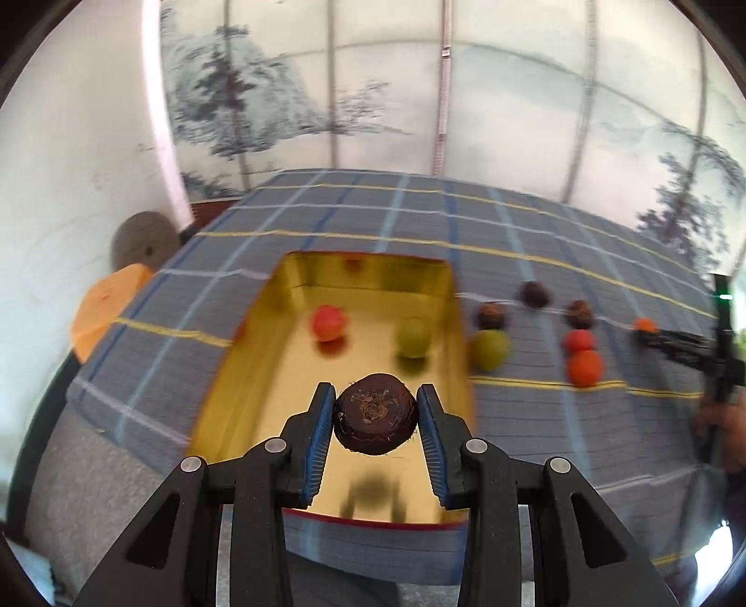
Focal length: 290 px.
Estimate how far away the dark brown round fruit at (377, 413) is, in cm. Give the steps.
Actual size ≈ 3.3 cm
Edge pixels: (338, 440), (410, 391)
Size in the image = √((410 − 338)² + (440 − 391)²) = 87 px
Depth = focal length × actual size ÷ size in the image = 290 × 3.3 ÷ 87 = 11.0 cm
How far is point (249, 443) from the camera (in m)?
0.194
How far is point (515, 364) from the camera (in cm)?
24.6
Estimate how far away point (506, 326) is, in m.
0.282
